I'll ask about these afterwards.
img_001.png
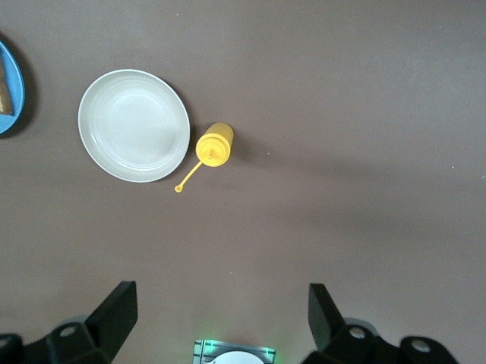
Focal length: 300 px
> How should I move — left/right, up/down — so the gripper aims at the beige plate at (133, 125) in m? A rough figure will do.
Aligning the claw with the beige plate at (133, 125) in the gripper's frame takes 0.19 m to the left and 0.12 m up.
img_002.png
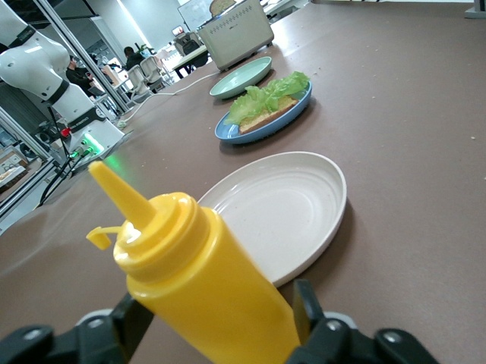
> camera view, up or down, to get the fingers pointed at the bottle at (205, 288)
Pointing the TCP at the bottle at (205, 288) means moving it in the image up.
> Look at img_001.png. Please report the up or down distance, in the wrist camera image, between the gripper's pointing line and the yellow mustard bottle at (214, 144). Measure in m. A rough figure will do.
In the gripper's frame, the yellow mustard bottle at (214, 144)'s up/down displacement from the approach line is 0.08 m up.
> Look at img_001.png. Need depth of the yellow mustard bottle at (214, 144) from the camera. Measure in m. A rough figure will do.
From where the picture was taken, the yellow mustard bottle at (214, 144) is about 0.39 m away.
